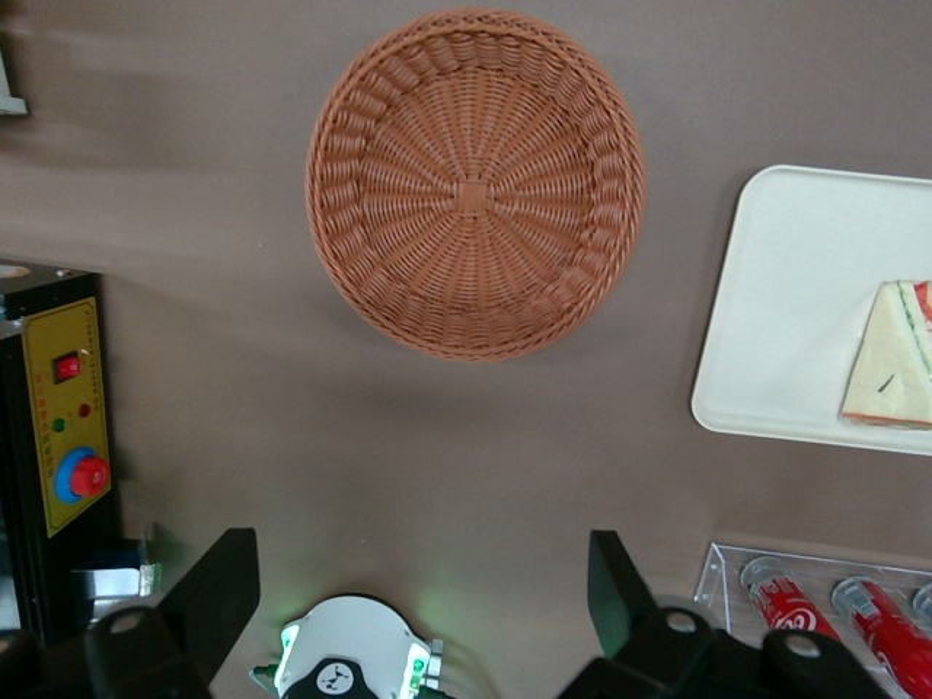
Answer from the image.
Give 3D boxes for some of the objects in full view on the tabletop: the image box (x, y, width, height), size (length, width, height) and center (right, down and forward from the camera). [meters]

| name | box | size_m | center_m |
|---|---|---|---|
| brown wicker basket | [307, 10, 337, 351] | [0.282, 0.281, 0.061] | [0.007, -0.137, 0.513] |

